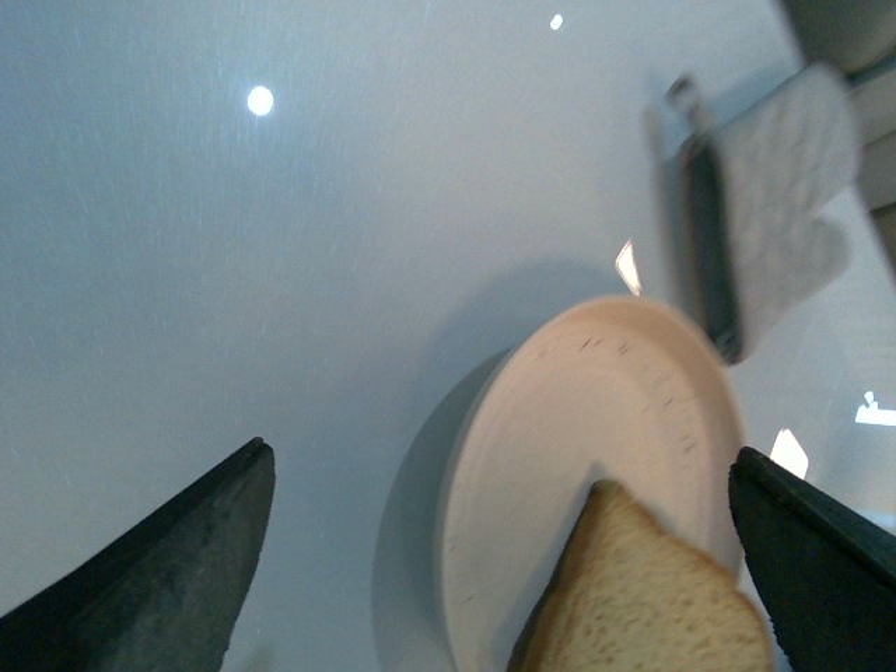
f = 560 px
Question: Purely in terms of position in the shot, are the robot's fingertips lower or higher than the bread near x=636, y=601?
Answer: Higher.

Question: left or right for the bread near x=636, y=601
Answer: Right.

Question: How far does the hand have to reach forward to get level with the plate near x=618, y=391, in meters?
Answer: 0.168 meters.

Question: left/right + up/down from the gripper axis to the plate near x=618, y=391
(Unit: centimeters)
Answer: 8.3 centimeters right / 10.2 centimeters down.

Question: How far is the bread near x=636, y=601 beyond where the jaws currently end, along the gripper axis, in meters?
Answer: 0.082 meters.

